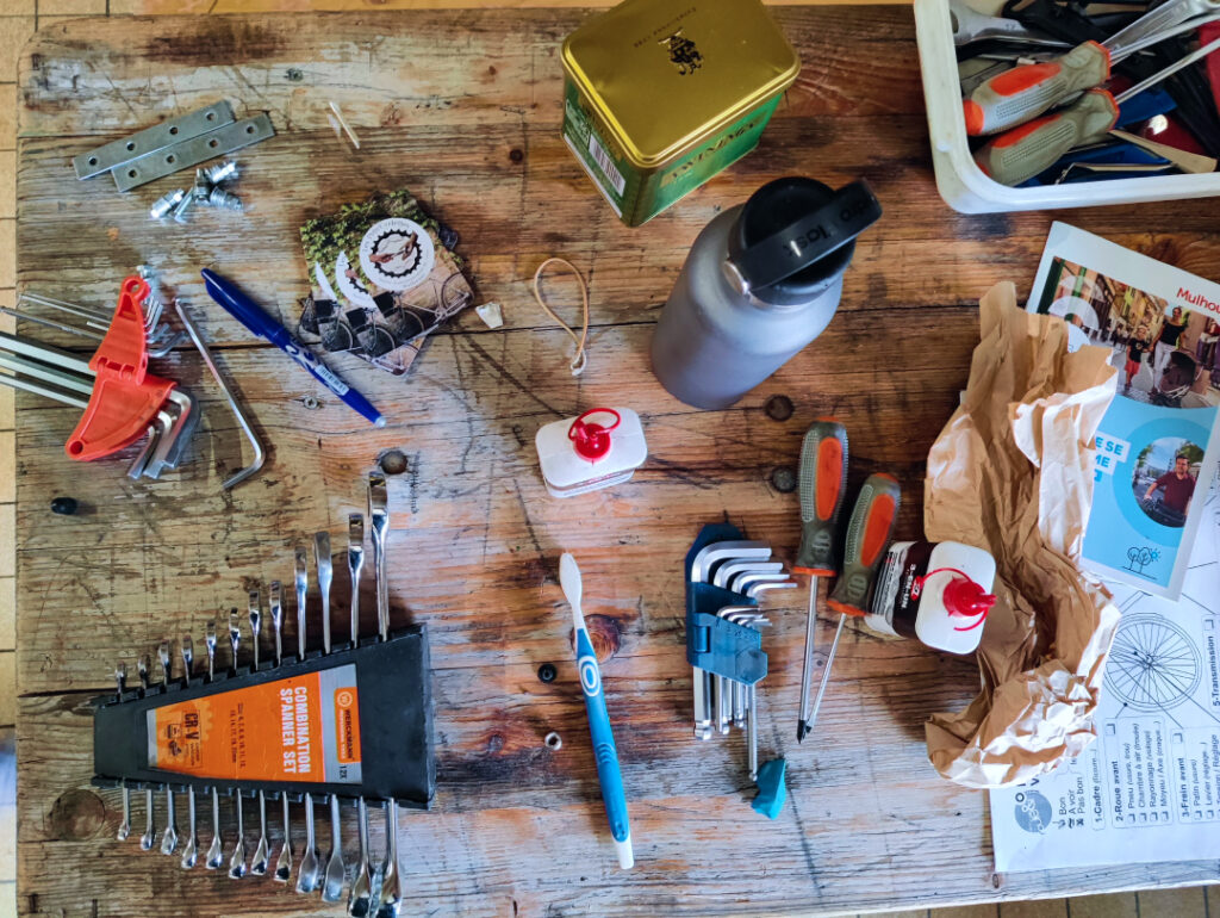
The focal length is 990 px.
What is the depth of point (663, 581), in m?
0.623
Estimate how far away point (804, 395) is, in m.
0.639
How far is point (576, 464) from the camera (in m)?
0.586
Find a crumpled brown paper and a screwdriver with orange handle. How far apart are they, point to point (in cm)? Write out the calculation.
Crumpled brown paper: at (1029, 544), depth ~ 60.3 cm
Screwdriver with orange handle: at (819, 525), depth ~ 60.9 cm
Offset across the image ~ 12.7 cm
Depth offset = 60.9 - 60.3 = 0.6 cm
Total distance = sqrt(offset across the image**2 + depth offset**2) = sqrt(12.7**2 + 0.6**2) = 12.7 cm
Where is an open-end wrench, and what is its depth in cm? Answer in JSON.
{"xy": [148, 793], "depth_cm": 58.0}
